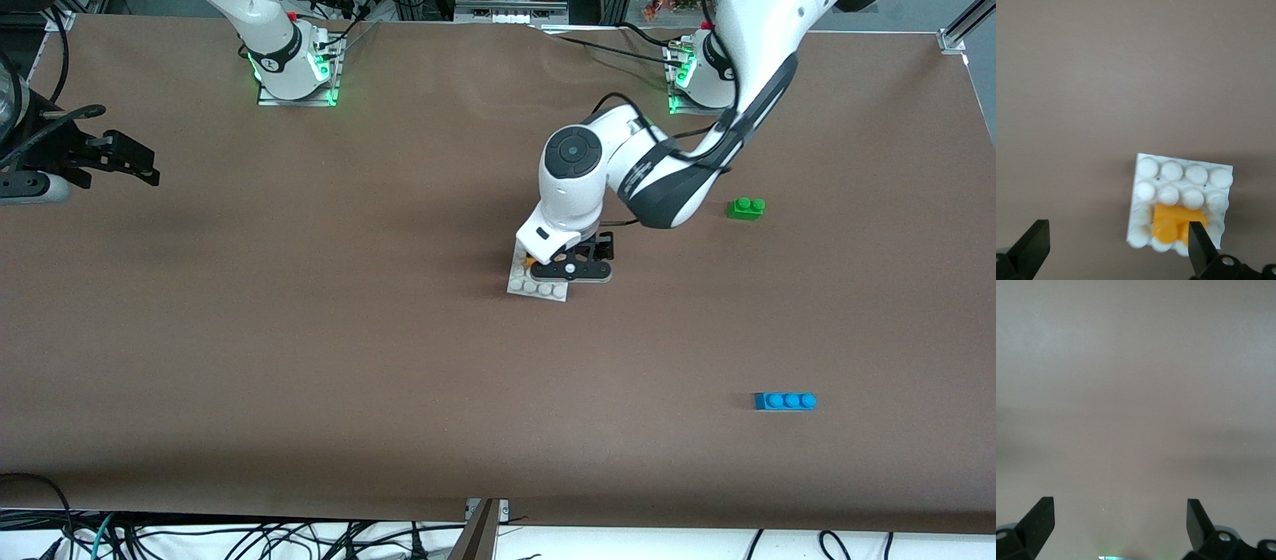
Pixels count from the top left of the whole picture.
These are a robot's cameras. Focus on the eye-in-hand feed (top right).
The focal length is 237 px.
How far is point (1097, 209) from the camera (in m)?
0.342
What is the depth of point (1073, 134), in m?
0.336
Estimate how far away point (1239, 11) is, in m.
0.297
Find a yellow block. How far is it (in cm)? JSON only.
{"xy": [1177, 221], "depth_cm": 28.3}
